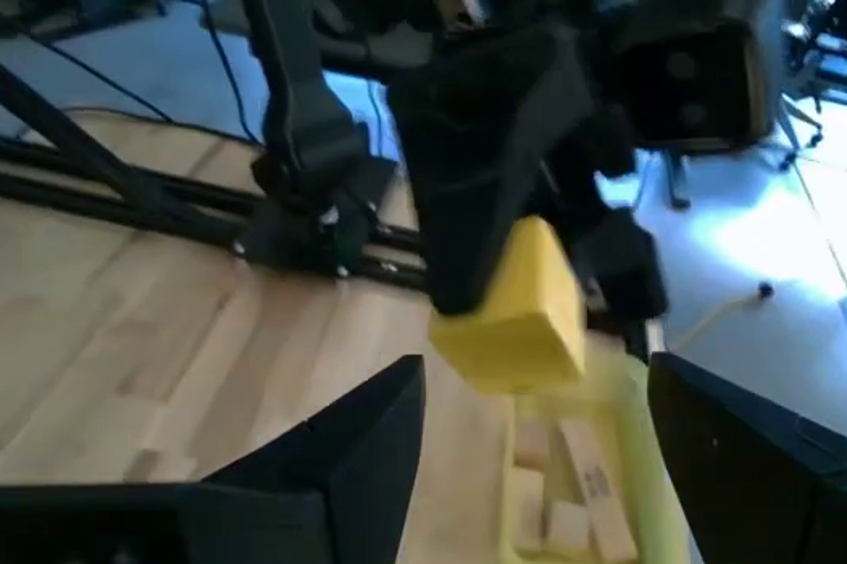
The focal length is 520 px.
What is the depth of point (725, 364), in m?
1.78
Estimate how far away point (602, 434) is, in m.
0.48
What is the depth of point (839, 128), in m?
3.32
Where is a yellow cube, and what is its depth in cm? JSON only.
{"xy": [510, 345], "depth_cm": 12.4}
